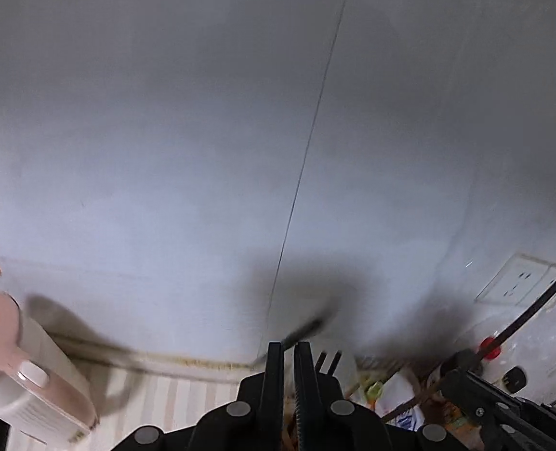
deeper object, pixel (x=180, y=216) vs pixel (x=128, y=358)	pixel (x=128, y=358)
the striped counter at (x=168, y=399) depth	39 cm
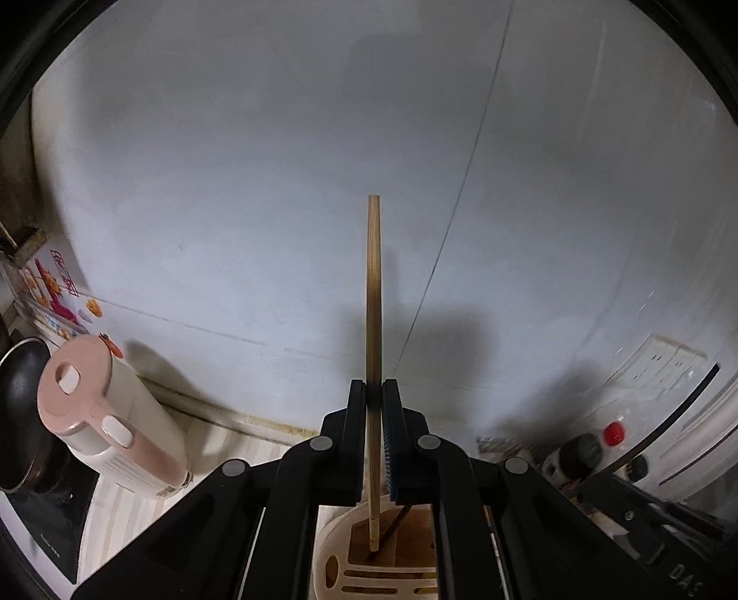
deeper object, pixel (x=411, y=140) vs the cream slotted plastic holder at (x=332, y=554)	the cream slotted plastic holder at (x=332, y=554)
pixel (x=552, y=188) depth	13 cm
